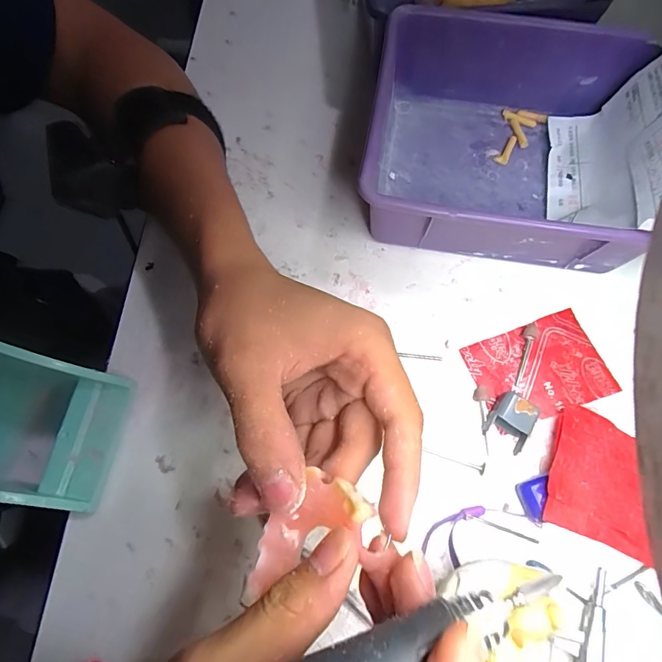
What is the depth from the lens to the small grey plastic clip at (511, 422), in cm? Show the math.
Edge pixels: (538, 410), (513, 454)
Actual size across the line of sight: about 3.0 cm
Apparent size = sqrt((538 - 513)^2 + (454 - 410)^2) = 51 px
Focal length: about 440 px
Distance = focal length * actual size / apparent size = 440 * 3.0 / 51 = 25.9 cm
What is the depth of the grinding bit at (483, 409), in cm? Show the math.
Edge pixels: (484, 388), (486, 456)
Actual size across the line of sight: about 4.1 cm
Apparent size = sqrt((486 - 484)^2 + (456 - 388)^2) = 68 px
Distance = focal length * actual size / apparent size = 440 * 4.1 / 68 = 26.5 cm
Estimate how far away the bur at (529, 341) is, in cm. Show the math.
Edge pixels: (534, 322), (511, 389)
Actual size across the line of sight: about 4.5 cm
Apparent size = sqrt((534 - 511)^2 + (389 - 322)^2) = 71 px
Distance = focal length * actual size / apparent size = 440 * 4.5 / 71 = 27.9 cm
